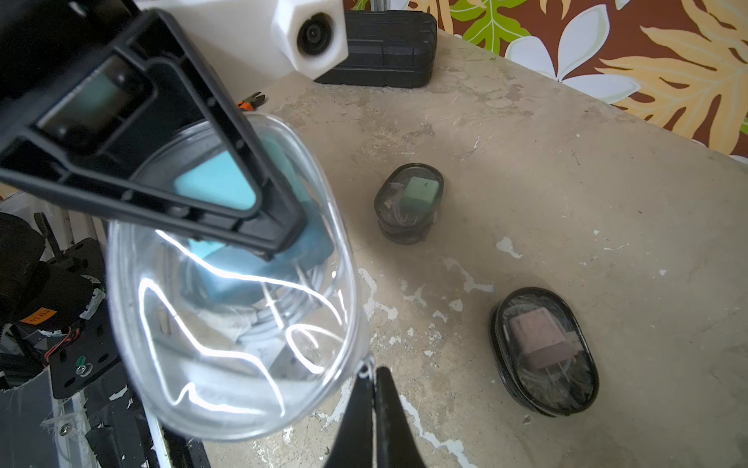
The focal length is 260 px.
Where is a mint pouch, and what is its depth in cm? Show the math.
Pixel: (422, 190)
Edges: (413, 211), (425, 178)
Size in the image = sqrt((425 - 413)^2 + (211 - 178)^2) = 35 px
True size: about 4.4 cm
Distance = focal length * true size / size in the image = 260 * 4.4 / 35 = 32.7 cm
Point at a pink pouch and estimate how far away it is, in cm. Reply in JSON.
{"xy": [544, 351], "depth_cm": 24.1}
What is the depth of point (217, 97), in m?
0.077
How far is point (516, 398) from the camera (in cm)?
24.9
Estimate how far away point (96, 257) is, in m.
0.366
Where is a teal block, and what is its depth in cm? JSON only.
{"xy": [242, 272], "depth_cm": 8.5}
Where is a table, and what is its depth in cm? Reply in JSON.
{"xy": [526, 162], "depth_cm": 38.7}
